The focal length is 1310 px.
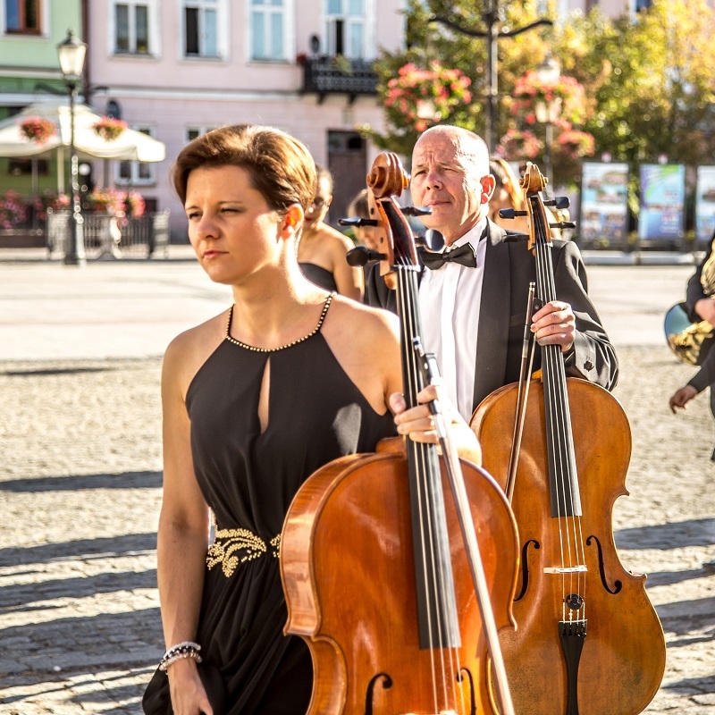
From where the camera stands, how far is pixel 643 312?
1880 cm

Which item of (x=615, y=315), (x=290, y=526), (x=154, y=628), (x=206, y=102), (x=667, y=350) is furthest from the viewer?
(x=206, y=102)

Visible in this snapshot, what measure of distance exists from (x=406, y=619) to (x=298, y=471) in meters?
0.36

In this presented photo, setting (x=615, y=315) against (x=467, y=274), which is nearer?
(x=467, y=274)

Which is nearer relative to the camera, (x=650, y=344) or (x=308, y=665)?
(x=308, y=665)

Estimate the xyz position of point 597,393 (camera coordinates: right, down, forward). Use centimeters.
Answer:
(65, 10, 356)

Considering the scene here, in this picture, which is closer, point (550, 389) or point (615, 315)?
point (550, 389)

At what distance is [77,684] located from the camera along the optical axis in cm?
453

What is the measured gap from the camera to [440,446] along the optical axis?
211 cm

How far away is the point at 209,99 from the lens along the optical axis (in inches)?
1563

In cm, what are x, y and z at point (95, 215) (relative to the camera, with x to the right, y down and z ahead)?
(-623, -336, 3109)

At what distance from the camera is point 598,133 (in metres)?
37.3

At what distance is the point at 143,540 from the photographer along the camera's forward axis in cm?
658

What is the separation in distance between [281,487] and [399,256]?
0.47m

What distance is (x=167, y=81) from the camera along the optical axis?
39.1m

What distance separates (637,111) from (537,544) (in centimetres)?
3523

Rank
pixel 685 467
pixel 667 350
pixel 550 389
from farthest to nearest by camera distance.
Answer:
pixel 667 350 → pixel 685 467 → pixel 550 389

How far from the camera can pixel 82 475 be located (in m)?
8.15

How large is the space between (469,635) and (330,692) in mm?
256

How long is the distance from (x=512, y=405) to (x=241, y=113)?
37.9 m

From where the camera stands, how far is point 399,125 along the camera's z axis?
102 ft

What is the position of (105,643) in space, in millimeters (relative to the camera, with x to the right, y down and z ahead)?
(-955, 1087, 4973)

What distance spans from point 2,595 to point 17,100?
110 ft
